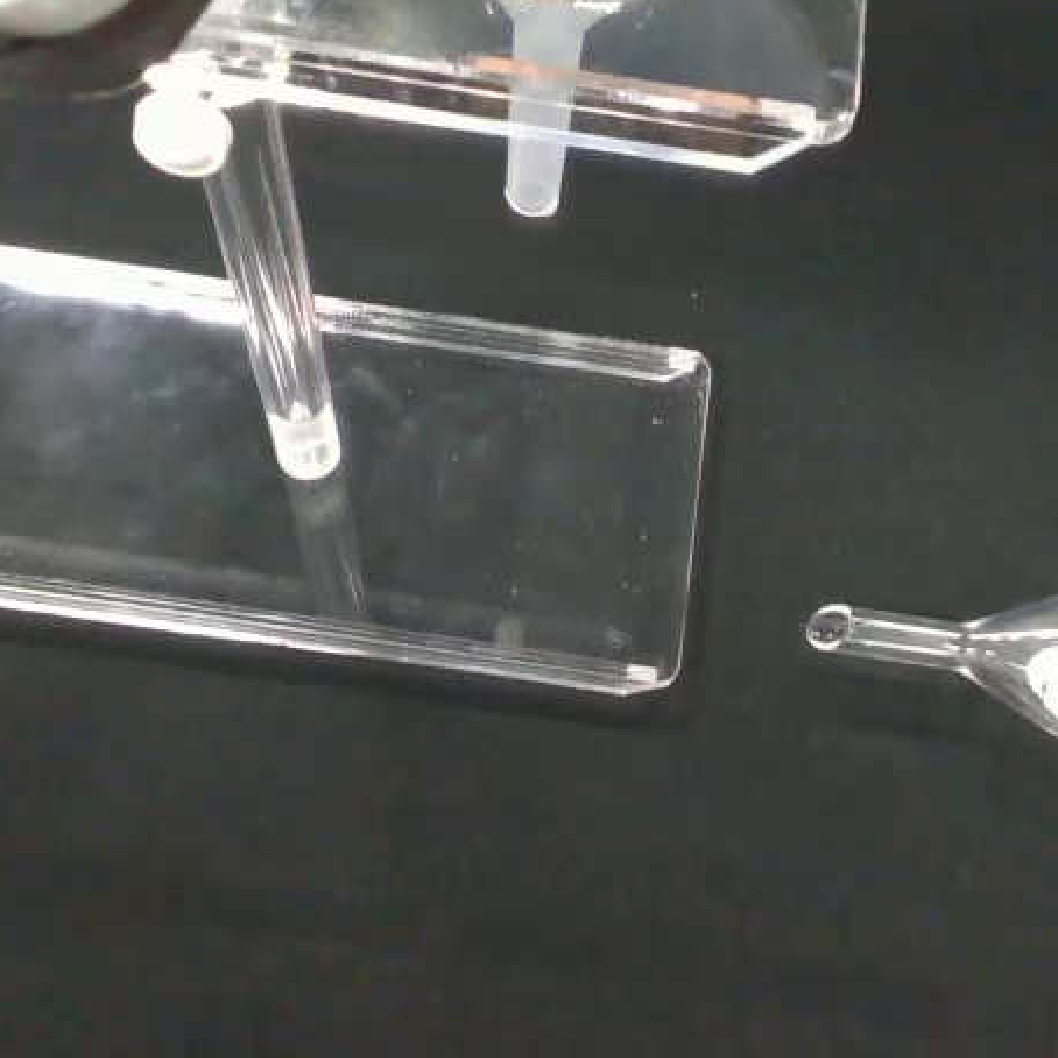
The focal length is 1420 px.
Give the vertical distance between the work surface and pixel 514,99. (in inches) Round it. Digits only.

7

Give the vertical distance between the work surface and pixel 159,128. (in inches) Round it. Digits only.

6

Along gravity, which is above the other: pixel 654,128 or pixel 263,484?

pixel 654,128

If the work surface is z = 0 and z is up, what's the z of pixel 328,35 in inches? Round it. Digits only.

7

